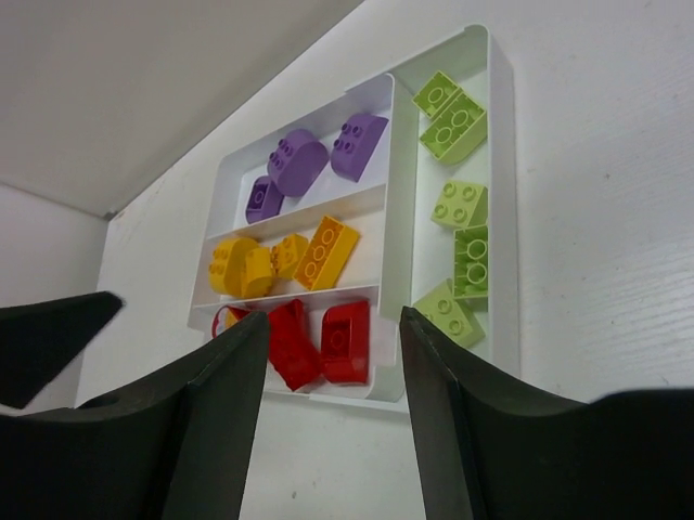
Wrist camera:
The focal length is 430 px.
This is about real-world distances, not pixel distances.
**For the log: distance between the spot at pixel (x=441, y=392) and the spot at pixel (x=41, y=118)?**
0.755 m

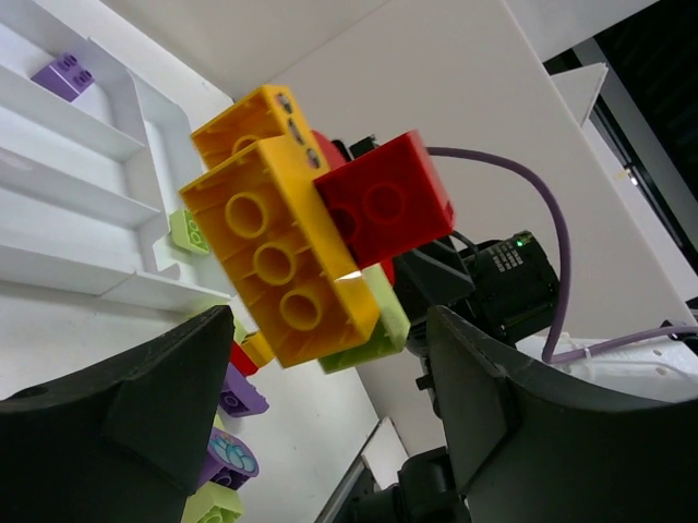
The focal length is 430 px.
**For the log: distance between the spot at pixel (x=568, y=58) and the spot at pixel (x=506, y=33)?**
2.700 m

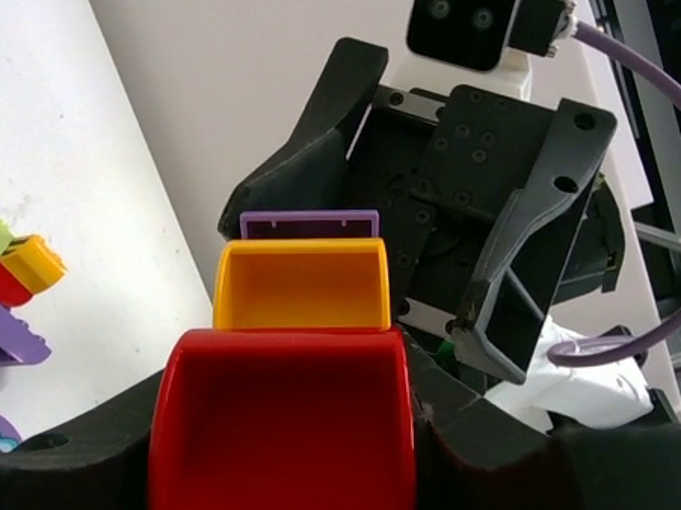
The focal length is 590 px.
**For the log: distance between the spot at pixel (x=43, y=186) and the spot at pixel (x=665, y=202)?**
3.481 m

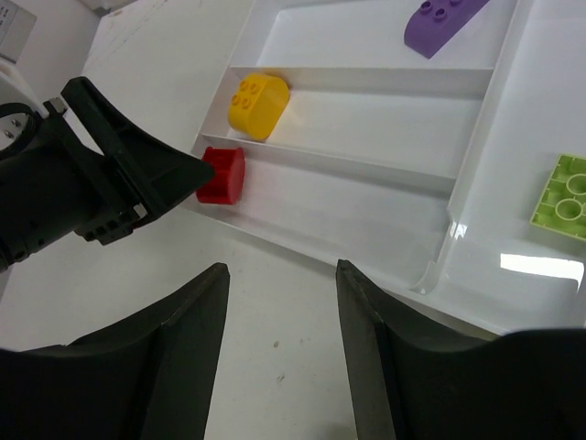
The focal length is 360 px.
**For the log: distance between the spot at pixel (x=43, y=307) and the spot at pixel (x=337, y=207)?**
0.456 m

